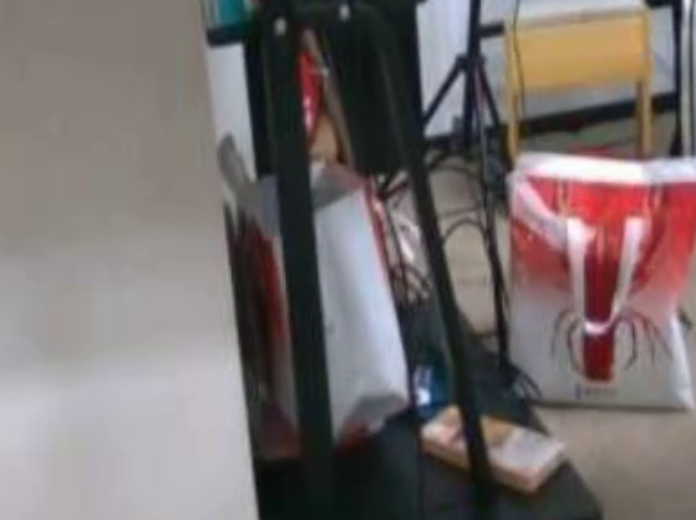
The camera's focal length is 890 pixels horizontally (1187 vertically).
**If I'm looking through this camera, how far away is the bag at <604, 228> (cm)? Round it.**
Its depth is about 138 cm.

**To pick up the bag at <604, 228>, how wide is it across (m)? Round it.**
roughly 0.26 m

